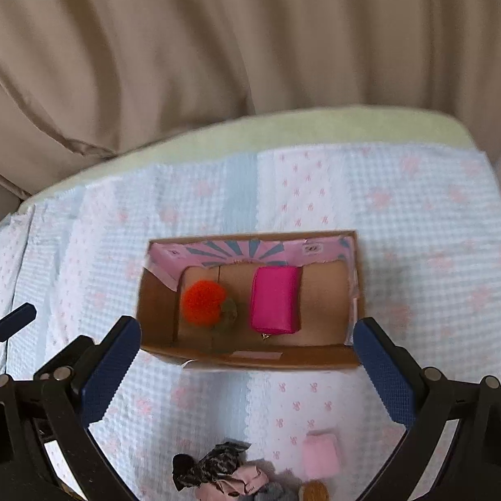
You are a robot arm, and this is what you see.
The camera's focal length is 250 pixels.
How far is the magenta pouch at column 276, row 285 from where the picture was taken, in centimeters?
36.4 cm
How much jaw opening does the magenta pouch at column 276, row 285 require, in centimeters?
7.0 cm
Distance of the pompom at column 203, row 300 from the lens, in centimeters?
37.9 cm
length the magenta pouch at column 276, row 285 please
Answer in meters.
0.101 m
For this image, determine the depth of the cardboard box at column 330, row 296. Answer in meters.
0.367 m
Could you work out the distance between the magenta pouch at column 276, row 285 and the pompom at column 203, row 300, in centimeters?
11.3 cm
